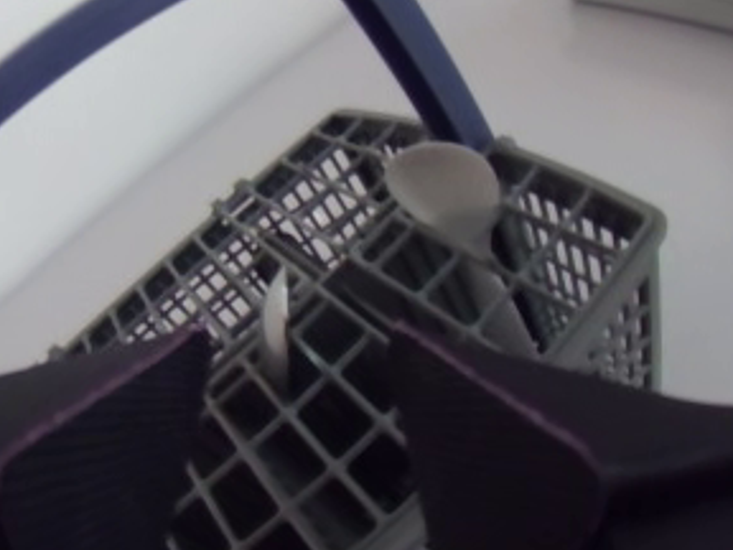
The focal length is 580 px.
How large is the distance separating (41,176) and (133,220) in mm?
126

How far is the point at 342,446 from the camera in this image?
0.129 meters

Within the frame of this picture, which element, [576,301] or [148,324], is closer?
[576,301]

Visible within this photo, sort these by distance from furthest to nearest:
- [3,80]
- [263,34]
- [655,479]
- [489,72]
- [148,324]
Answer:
[263,34] > [489,72] > [148,324] > [3,80] > [655,479]

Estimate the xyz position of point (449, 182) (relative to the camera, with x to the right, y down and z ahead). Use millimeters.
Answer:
(21, -23, 144)

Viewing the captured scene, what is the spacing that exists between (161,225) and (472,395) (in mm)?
463

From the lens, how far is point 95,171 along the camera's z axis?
1.853 feet

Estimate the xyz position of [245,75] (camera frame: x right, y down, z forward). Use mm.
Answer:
(-134, -224, 610)

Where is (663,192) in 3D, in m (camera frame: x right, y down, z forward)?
(0.157, -0.038, 0.274)

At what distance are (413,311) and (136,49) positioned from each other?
1.714 feet

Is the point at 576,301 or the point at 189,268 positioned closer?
the point at 576,301

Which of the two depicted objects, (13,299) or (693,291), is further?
(13,299)

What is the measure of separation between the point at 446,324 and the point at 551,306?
2.5cm

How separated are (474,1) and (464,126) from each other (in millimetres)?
420

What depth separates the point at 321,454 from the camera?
0.127 metres

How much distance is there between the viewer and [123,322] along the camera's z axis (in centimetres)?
20.1

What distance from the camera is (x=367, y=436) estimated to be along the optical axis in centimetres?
12.4

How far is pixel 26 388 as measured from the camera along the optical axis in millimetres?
60

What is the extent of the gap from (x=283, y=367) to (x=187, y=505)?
1.70 inches

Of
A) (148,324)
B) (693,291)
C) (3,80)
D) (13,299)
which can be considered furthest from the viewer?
(13,299)

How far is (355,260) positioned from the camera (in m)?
0.162

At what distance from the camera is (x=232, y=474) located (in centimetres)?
13.3

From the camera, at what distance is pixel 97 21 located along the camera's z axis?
0.100m
